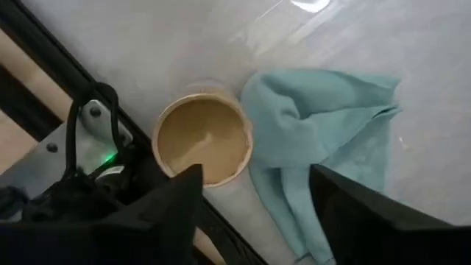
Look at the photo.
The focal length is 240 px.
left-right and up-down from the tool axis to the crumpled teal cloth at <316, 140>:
right 62 millimeters, down 23 millimeters
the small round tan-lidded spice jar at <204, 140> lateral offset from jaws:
left 31 millimeters
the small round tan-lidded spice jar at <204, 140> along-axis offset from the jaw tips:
44 millimeters
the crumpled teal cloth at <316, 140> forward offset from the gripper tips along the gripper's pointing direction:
105 millimeters
